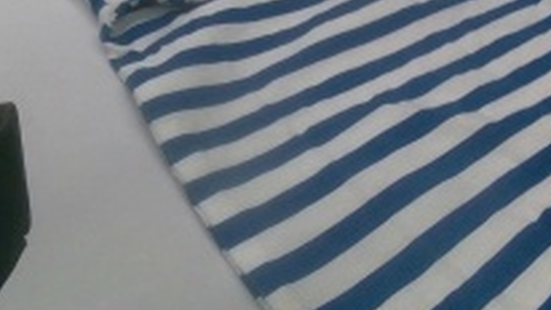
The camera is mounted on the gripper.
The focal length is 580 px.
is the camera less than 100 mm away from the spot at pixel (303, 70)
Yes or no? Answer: No.
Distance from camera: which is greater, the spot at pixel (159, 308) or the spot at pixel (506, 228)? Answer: spot at pixel (506, 228)
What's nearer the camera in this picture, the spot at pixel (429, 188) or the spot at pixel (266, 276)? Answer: spot at pixel (266, 276)
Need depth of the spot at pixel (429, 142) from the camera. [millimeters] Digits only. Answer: 223
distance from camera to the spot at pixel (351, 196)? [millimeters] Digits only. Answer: 203
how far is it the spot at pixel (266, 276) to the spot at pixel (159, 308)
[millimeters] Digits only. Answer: 32
